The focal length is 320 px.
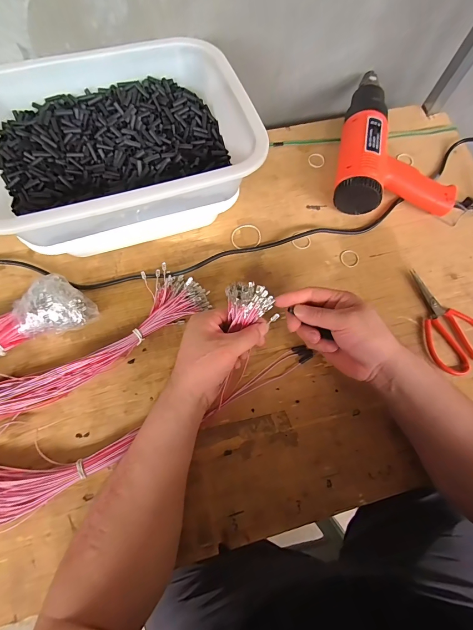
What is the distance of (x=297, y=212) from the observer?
0.52 metres

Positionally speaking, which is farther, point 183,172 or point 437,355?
point 437,355

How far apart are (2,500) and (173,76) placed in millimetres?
571

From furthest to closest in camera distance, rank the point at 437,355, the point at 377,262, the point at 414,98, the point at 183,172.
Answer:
1. the point at 414,98
2. the point at 377,262
3. the point at 437,355
4. the point at 183,172

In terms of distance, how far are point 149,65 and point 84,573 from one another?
587 millimetres

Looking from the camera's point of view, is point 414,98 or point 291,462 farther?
point 414,98

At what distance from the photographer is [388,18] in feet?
1.73

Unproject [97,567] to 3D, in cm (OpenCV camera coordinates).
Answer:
(-12.7, 23.1, 28.8)

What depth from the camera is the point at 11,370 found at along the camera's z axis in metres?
0.41

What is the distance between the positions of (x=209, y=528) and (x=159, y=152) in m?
0.46

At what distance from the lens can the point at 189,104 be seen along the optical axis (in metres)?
0.43

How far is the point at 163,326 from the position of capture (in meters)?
0.45

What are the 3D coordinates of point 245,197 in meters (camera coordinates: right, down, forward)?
(0.014, -0.194, 0.520)

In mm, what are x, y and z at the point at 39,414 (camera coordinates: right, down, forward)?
(-254, 128, 405)

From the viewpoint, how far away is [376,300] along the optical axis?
48.0 centimetres

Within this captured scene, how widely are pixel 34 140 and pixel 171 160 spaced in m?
0.17

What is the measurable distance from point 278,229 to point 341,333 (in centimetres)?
22.3

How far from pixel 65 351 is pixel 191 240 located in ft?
0.79

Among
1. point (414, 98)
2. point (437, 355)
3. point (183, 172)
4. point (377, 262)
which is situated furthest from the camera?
point (414, 98)

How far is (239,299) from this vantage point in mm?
347

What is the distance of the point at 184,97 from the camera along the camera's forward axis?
427 mm

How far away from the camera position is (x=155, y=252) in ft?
1.58

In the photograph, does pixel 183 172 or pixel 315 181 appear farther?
pixel 315 181
